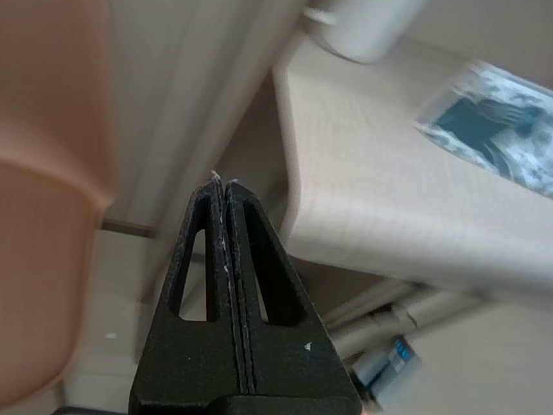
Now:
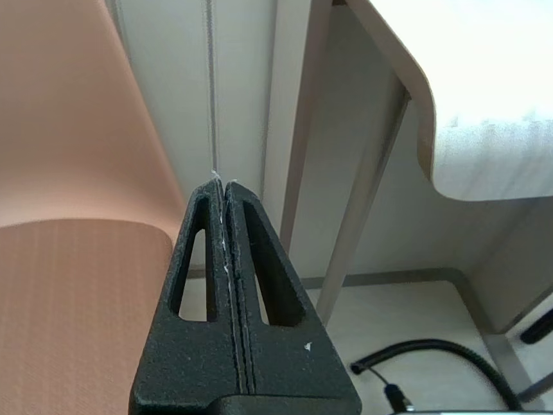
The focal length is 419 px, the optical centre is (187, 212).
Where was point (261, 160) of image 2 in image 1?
[185, 165]
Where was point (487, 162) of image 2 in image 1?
[317, 245]
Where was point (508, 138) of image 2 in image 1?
[330, 237]
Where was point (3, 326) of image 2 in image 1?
out of view
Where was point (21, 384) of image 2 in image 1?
out of view
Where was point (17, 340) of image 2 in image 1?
out of view
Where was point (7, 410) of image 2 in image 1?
out of view
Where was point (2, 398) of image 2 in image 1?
out of view
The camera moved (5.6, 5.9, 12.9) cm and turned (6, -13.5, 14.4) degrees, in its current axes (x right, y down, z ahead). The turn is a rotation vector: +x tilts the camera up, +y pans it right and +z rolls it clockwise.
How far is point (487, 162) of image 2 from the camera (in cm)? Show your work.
Same point in image 1: (317, 245)
Lens distortion: small
Without the rotation = (317, 245) rotated by (-6, 13.5, -14.4) degrees = (448, 244)
Parallax in y = 244 − 162 = 82 px
Pixels from centre = 244 − 212 = 32 px
Depth = (focal length × move down − pixels from centre × move ahead) ÷ parallax = (419 × 5.9 − 32 × 12.9) ÷ 82 = (2472.1 − 412.8) ÷ 82 = 2059.3 ÷ 82 = 25.1 cm
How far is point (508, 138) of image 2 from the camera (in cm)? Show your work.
Same point in image 1: (330, 237)
Lens distortion: small
Without the rotation = (330, 237) rotated by (-6, 13.5, -14.4) degrees = (461, 232)
Parallax in y = 232 − 138 = 94 px
Pixels from centre = 232 − 212 = 20 px
Depth = (focal length × move down − pixels from centre × move ahead) ÷ parallax = (419 × 5.9 − 20 × 12.9) ÷ 94 = (2472.1 − 258) ÷ 94 = 2214.1 ÷ 94 = 23.6 cm
